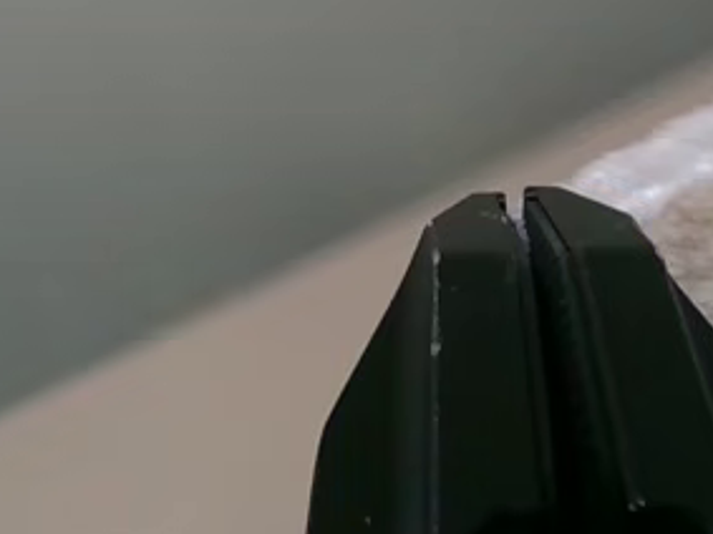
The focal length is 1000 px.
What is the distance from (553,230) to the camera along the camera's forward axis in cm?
8.3

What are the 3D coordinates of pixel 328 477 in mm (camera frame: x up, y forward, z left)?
(-14, 68, 2)

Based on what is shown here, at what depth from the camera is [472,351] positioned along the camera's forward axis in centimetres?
7.0

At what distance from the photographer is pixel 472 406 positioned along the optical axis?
66 mm

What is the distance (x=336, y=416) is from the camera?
0.236ft

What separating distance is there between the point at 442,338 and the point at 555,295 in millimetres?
11

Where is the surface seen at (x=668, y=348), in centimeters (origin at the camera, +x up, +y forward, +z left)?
(-0.6, 7.0, -2.2)

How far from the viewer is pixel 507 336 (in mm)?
71

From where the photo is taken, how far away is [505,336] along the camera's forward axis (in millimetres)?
71

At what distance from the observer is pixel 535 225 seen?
0.285ft

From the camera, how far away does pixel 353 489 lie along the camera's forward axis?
0.066 m

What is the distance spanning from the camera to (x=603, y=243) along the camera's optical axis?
8.0 centimetres

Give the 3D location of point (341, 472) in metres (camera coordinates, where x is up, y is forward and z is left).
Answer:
(-0.013, 0.068, 0.001)
